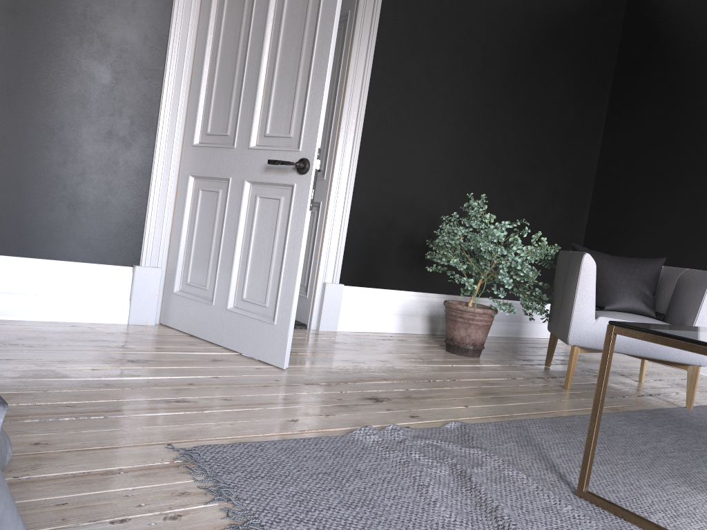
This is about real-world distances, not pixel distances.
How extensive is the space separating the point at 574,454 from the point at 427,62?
3.16m

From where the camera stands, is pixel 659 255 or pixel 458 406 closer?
pixel 458 406

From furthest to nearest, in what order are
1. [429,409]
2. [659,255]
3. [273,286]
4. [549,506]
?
[659,255] > [273,286] > [429,409] > [549,506]

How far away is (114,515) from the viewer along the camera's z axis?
139 cm

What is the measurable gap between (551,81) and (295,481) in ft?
15.4

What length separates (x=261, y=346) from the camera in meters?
3.08

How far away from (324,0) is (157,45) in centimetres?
109

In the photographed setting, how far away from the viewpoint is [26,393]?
2102mm

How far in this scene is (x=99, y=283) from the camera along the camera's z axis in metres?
3.40

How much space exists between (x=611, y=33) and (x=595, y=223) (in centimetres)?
177

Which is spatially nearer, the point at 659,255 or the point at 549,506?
the point at 549,506

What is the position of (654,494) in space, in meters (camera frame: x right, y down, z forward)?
(1.00, 0.72, 2.03)

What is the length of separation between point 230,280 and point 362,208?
144cm

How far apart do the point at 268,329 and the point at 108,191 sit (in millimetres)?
1226

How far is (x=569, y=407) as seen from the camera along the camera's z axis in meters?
3.11

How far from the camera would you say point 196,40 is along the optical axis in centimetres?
353

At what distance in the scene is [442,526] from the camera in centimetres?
157

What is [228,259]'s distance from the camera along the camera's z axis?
3.26 m

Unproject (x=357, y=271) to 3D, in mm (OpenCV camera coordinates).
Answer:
(33, -41, 4434)

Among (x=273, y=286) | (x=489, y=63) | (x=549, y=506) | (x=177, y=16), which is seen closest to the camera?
(x=549, y=506)

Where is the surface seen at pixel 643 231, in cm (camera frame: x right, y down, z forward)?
(259, -41, 546)

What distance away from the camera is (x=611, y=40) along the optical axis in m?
5.73

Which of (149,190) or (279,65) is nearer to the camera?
(279,65)
